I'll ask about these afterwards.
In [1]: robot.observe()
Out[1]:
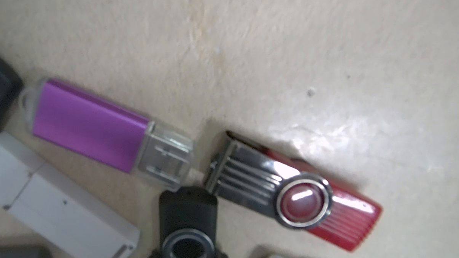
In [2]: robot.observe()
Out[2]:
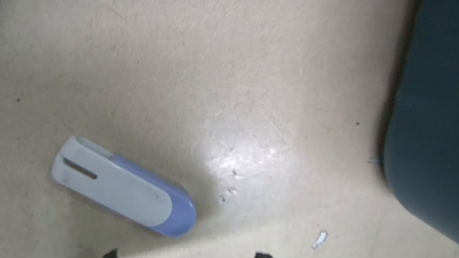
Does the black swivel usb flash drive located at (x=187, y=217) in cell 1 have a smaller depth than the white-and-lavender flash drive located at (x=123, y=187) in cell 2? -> yes
